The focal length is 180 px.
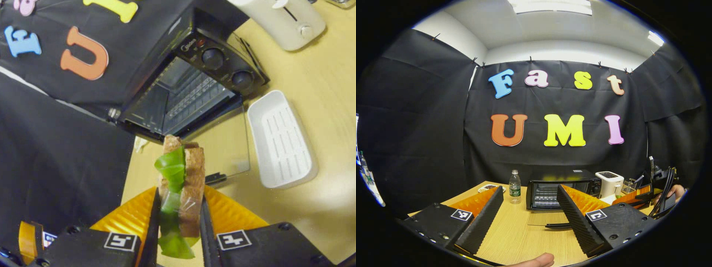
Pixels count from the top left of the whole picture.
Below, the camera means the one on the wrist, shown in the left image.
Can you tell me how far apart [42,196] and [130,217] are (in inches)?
52.56

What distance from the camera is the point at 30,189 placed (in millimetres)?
880

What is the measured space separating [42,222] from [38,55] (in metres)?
1.28

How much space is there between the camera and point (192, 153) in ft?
0.42

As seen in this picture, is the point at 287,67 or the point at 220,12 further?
the point at 220,12

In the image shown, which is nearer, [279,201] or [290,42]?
[279,201]

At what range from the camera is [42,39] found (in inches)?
24.84

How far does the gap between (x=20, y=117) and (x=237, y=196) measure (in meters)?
1.49

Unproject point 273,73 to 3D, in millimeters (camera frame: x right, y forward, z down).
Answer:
(206, 315, -138)

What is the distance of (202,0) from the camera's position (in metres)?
0.48

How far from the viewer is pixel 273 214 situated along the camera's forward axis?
208 mm

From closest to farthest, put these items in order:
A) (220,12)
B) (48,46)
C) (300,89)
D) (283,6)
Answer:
(283,6)
(300,89)
(220,12)
(48,46)

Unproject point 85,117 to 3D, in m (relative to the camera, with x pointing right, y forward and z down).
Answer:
(-0.599, 1.027, -0.108)

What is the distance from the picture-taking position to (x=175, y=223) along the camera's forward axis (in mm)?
107

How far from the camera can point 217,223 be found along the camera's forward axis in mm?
86

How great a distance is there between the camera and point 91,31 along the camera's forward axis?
2.100 ft

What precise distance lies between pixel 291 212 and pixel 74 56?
109.1 cm

